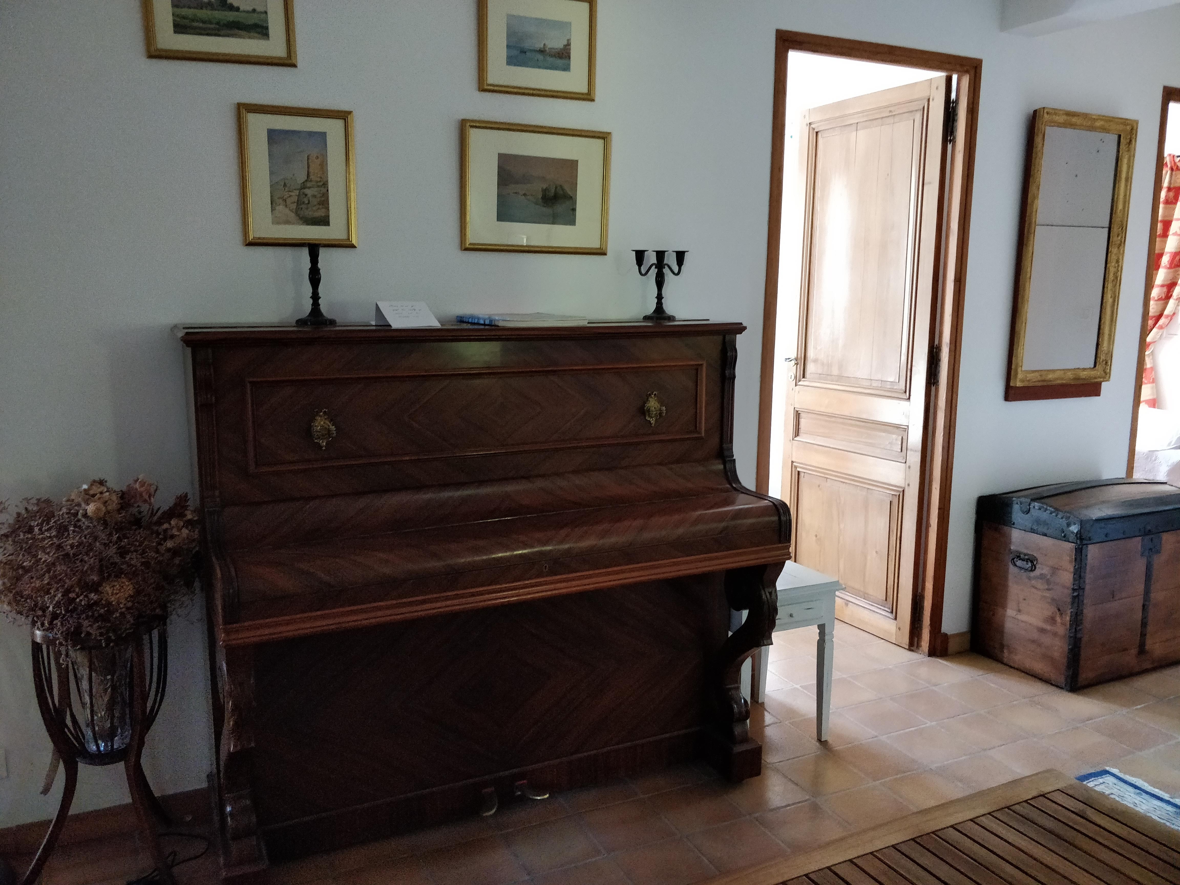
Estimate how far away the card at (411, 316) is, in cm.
209.5
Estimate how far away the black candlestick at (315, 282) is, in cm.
205.5
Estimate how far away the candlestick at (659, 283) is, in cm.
232.5
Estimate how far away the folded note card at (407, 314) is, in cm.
209.5
